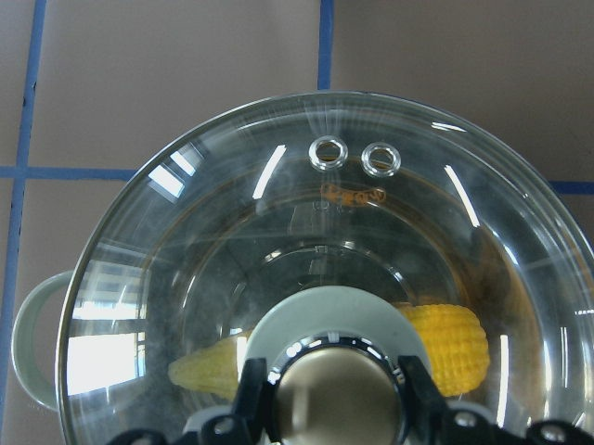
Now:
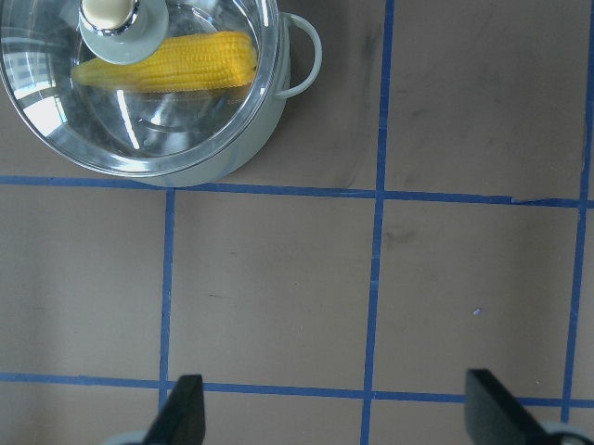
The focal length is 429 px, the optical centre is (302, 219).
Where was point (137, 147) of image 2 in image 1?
out of view
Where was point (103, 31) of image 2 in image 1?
out of view
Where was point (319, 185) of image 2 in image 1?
out of view
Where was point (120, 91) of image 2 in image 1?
hidden
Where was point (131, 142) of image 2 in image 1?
out of view
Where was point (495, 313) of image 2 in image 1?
out of view
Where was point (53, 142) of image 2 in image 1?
out of view
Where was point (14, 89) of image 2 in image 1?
out of view
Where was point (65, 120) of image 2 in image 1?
out of view
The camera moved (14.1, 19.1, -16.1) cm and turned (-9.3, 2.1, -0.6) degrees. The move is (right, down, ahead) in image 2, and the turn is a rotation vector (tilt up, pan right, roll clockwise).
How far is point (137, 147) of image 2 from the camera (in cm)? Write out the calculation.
In image 1: out of view, so can't triangulate
Depth: about 43.5 cm
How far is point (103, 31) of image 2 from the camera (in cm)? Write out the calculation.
In image 1: out of view, so can't triangulate
Depth: about 30.3 cm
